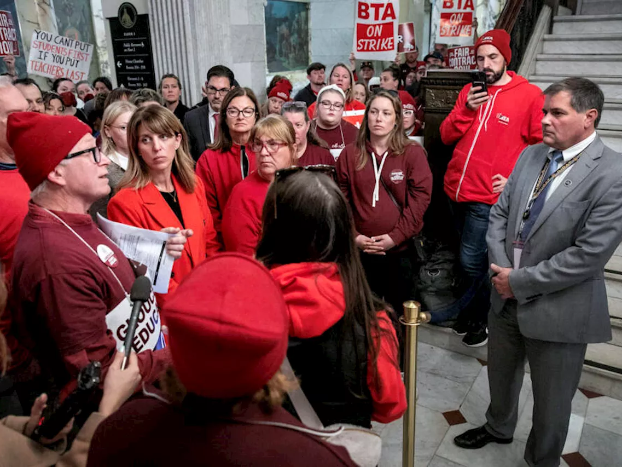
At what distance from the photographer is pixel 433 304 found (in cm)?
413

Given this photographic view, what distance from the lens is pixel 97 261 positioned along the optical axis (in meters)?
1.65

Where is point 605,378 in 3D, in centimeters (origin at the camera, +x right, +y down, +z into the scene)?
(204, 101, 330)

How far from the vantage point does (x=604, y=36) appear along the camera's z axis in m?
5.76

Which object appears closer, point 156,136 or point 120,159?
point 156,136

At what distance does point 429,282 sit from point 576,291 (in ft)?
6.80

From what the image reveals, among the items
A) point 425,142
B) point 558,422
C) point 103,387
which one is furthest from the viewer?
point 425,142

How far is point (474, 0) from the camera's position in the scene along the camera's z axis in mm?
6801

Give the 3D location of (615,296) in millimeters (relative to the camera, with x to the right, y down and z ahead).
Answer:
(2423, 500, 3779)

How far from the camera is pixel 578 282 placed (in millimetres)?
2213

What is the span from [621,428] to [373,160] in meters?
2.34

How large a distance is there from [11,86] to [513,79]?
126 inches

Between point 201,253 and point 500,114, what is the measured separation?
7.51ft

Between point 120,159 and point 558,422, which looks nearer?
point 558,422

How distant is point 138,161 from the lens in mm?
2528

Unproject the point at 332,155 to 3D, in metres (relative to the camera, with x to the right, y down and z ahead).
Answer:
(0.18, -0.65, 3.96)

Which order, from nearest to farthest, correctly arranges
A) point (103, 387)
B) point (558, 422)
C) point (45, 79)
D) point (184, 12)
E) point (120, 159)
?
point (103, 387) < point (558, 422) < point (120, 159) < point (184, 12) < point (45, 79)

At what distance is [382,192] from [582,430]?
77.9 inches

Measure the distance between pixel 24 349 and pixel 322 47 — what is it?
12.6 m

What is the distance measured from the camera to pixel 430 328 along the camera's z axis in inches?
157

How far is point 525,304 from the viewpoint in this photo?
2.34 meters

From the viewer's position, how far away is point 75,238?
163 centimetres

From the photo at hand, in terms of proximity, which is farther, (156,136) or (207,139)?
(207,139)
